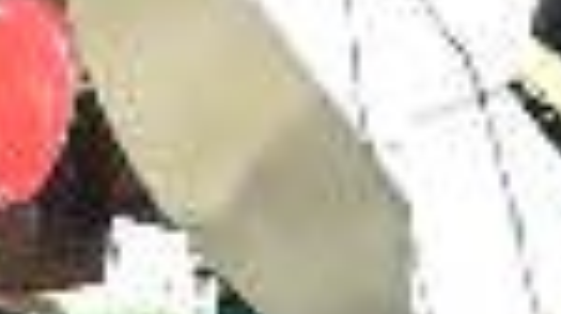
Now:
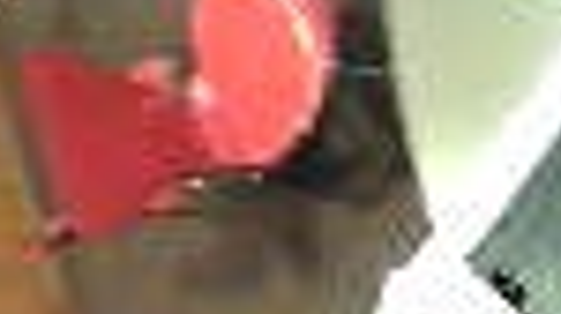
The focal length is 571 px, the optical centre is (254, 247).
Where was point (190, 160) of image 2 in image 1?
out of view
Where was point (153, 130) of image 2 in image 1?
out of view
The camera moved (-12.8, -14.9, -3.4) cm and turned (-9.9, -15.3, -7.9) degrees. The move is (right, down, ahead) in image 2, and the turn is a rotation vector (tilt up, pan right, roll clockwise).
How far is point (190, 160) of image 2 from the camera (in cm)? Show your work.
Match in image 1: out of view, so can't triangulate
Depth by eye ≈ 122.3 cm
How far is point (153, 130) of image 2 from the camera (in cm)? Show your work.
Match in image 1: out of view, so can't triangulate
Depth by eye ≈ 120.6 cm
